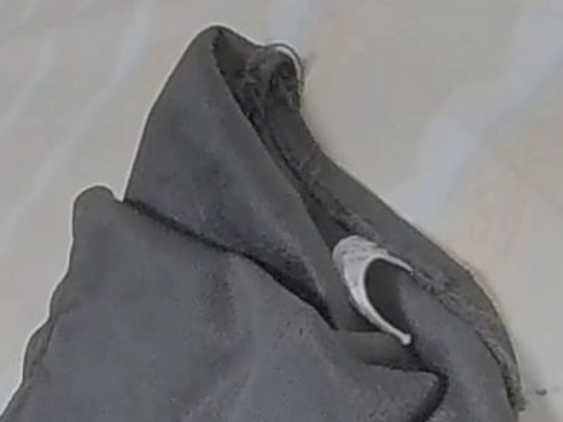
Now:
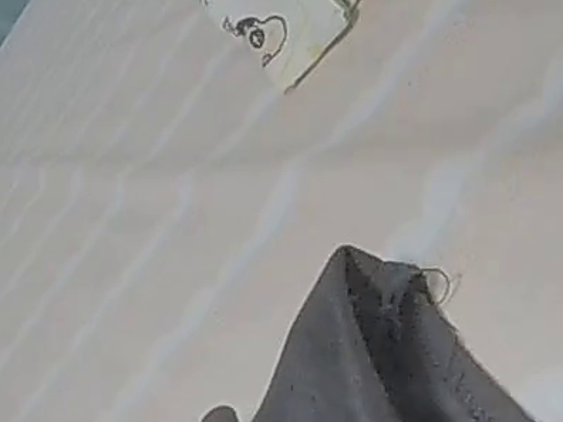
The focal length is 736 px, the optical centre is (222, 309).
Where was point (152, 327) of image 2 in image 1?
[10, 192]
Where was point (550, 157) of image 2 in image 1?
out of view
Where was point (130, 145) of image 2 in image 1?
[4, 16]
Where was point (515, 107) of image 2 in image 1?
out of view
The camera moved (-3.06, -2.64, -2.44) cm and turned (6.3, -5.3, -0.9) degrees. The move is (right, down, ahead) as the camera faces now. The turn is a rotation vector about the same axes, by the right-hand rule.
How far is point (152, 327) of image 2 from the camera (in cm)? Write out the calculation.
In image 1: (10, 192)
Lens distortion: too large to triangulate
Estimated depth: about 35.7 cm
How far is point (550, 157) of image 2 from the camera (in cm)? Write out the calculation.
In image 1: out of view, so can't triangulate
Estimated depth: about 20.3 cm
